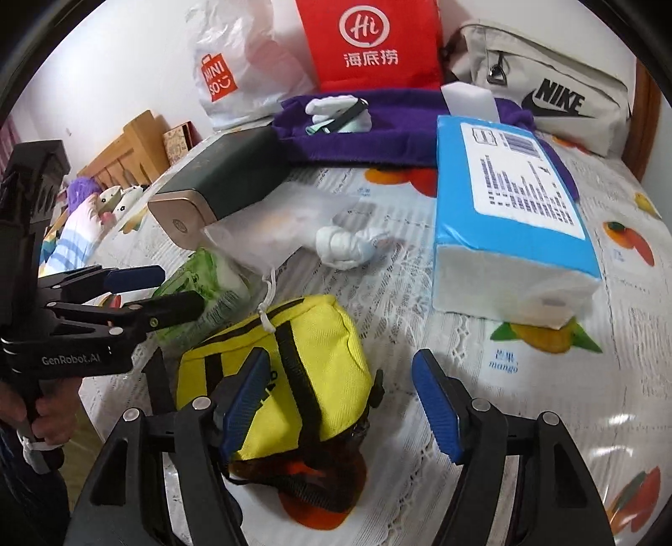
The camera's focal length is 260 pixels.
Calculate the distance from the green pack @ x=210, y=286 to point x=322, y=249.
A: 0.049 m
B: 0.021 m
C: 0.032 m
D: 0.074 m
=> D
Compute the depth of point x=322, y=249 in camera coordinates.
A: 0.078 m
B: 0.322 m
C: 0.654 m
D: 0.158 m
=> D
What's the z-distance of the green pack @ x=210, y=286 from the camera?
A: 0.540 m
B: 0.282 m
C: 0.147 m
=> C
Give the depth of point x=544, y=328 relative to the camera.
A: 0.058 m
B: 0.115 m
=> B
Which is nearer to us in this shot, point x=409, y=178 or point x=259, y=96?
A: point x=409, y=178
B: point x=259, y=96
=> A
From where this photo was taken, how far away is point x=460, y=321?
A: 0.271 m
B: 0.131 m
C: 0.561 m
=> B
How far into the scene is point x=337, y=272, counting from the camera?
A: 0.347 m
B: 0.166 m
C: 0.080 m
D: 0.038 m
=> B
